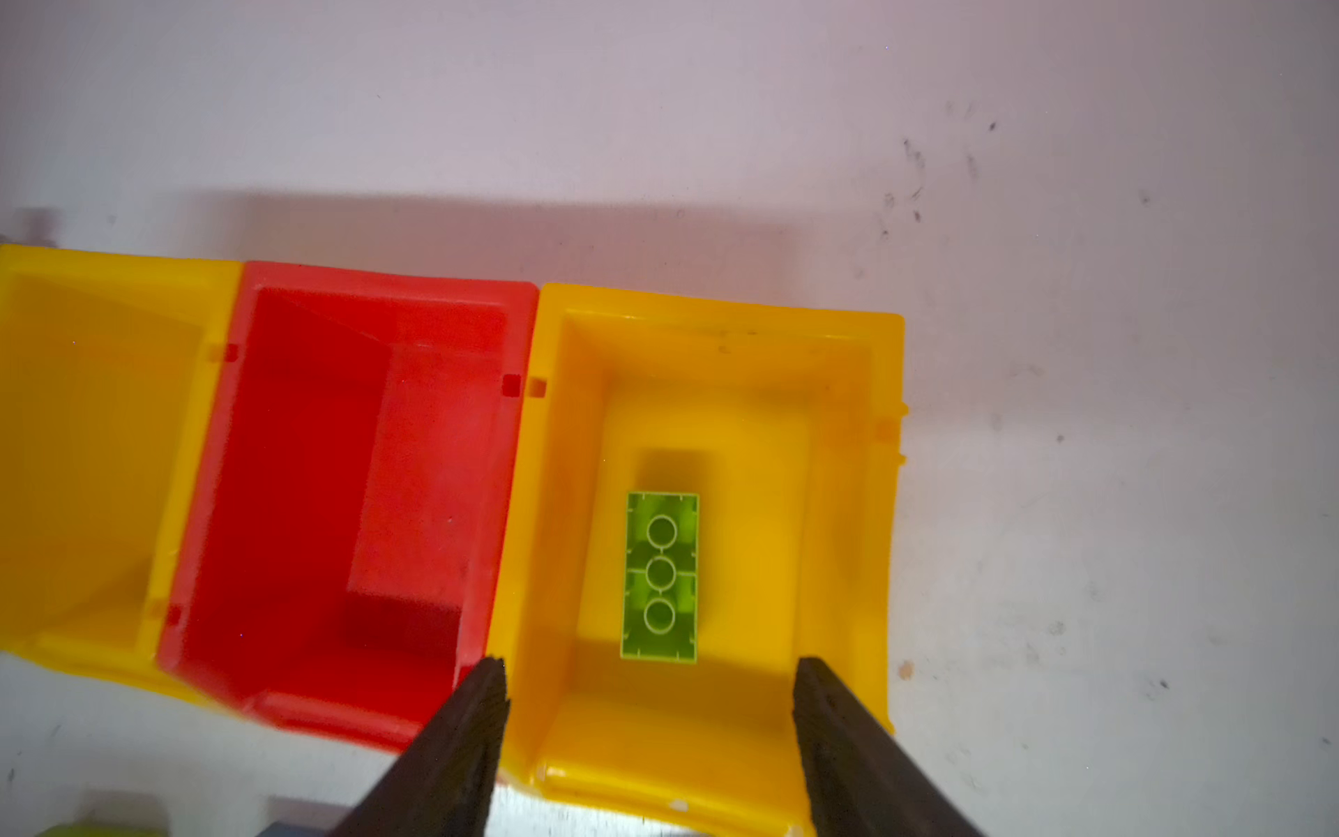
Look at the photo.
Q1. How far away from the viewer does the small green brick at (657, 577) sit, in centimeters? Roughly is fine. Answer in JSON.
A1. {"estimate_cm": 20}

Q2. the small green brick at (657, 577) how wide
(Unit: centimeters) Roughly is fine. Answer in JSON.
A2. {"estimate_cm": 3}

